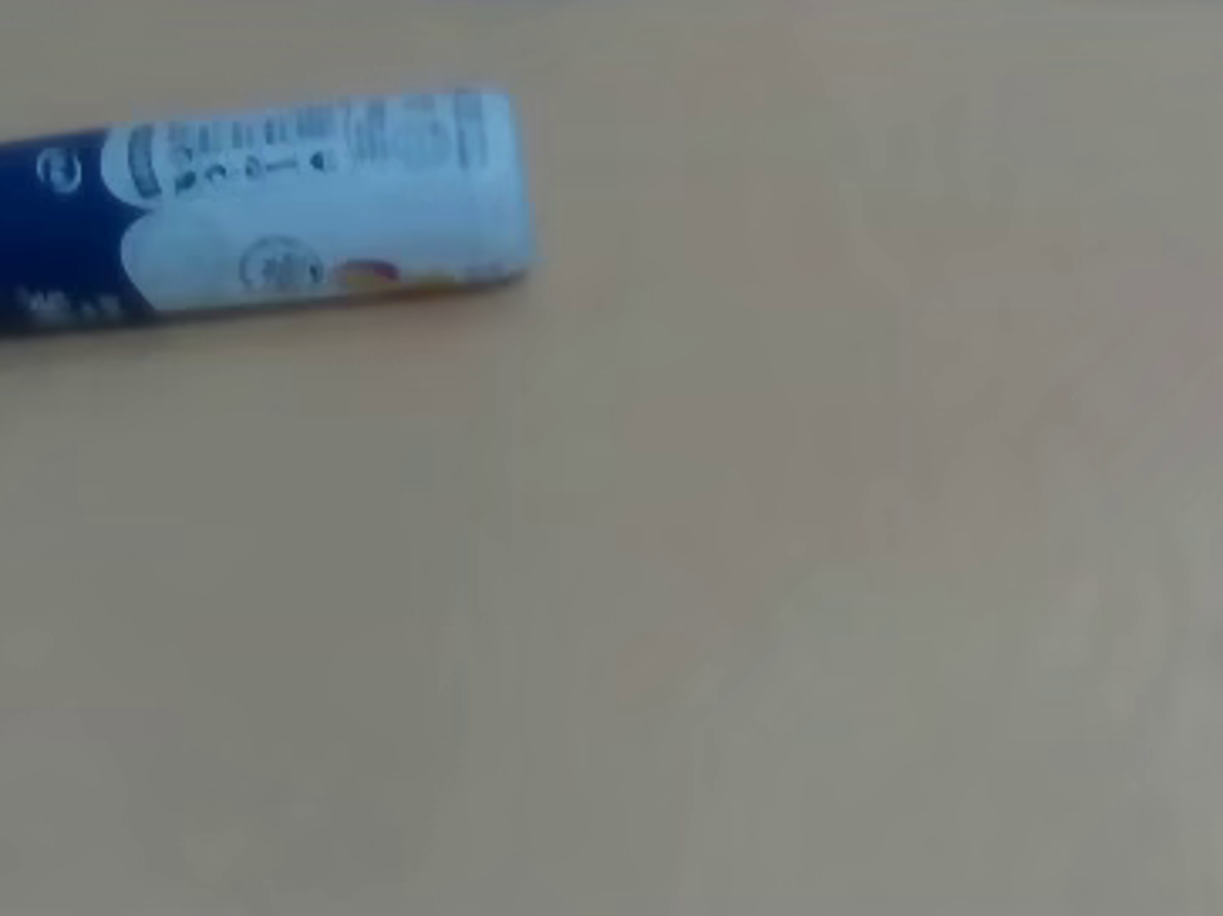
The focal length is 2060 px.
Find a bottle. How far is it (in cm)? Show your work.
Location: (365, 197)
Edges: (165, 123), (186, 310)
Apparent size = √((186 - 165)² + (310 - 123)²) = 188 px
Real size ≈ 4.7 cm
Distance from the camera = focal length × real size / apparent size = 2060 × 4.7 / 188 = 51.5 cm
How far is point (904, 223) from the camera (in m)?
0.59
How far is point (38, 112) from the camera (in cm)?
61.5
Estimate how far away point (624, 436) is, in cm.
53.8
